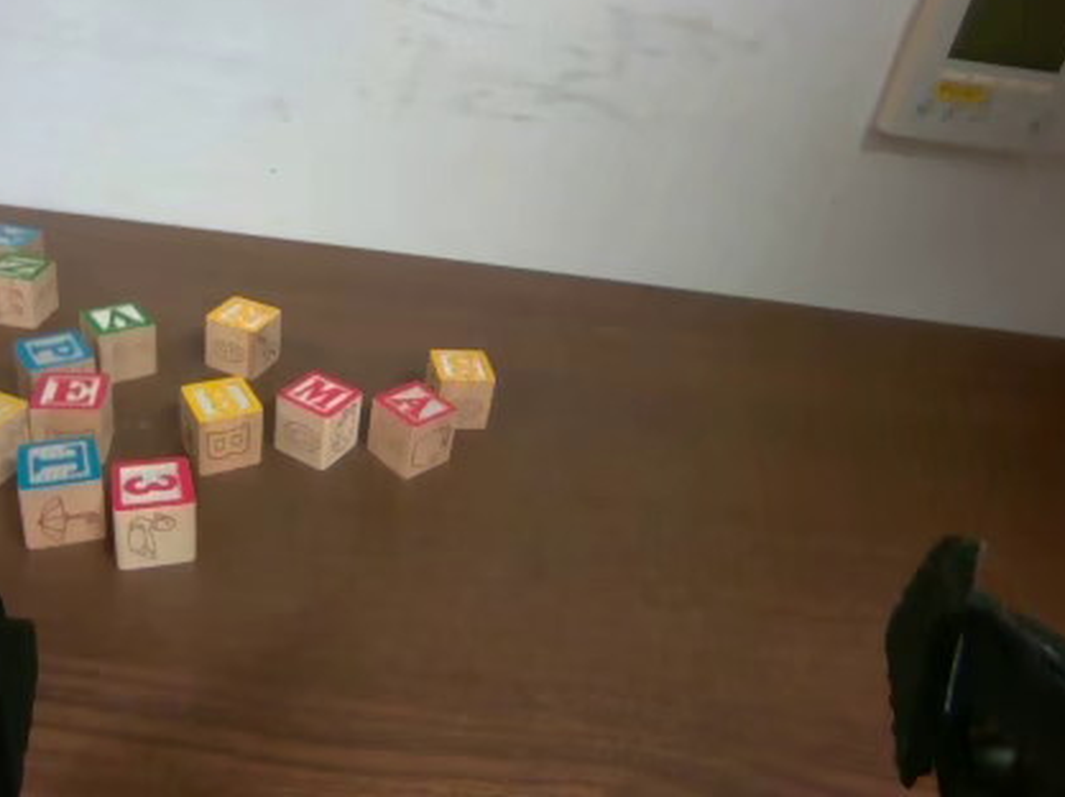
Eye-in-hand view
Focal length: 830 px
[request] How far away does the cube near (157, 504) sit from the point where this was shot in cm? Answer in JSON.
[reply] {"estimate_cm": 31.6}
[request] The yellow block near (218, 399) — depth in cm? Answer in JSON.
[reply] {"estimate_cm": 38.2}
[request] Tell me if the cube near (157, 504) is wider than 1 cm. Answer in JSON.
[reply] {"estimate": true}
